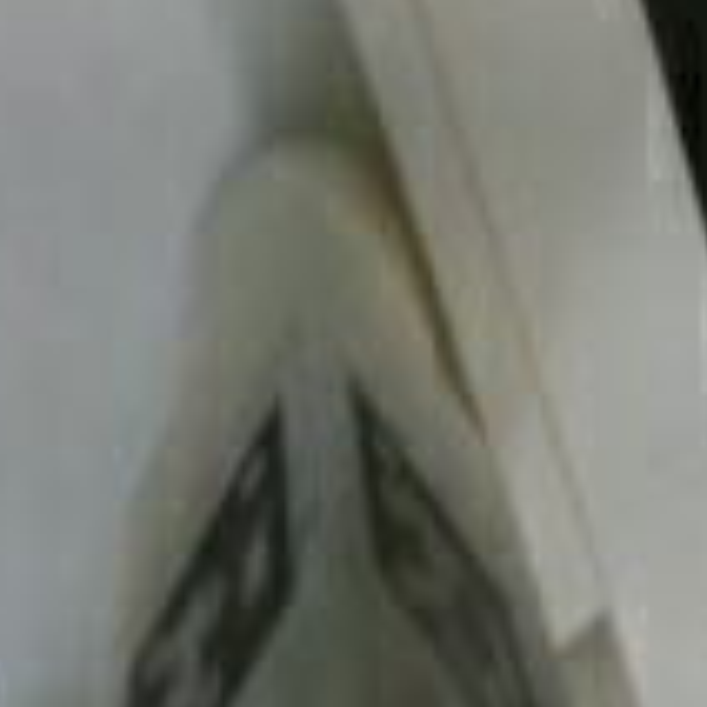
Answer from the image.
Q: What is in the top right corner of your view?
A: It is a plain black area, too dark to make out as any particular object.
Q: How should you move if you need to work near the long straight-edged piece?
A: Move slowly alongside it so that you don't bump or scrape its edge.
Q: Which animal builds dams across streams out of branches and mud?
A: The beaver
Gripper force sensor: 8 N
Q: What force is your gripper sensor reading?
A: The gripper force sensor reads 8 N.
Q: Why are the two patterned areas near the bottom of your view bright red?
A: They aren't red; they're dark grey or black.
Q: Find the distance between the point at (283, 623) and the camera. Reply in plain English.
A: The point at (283, 623) sits 7.8 cm from the camera.
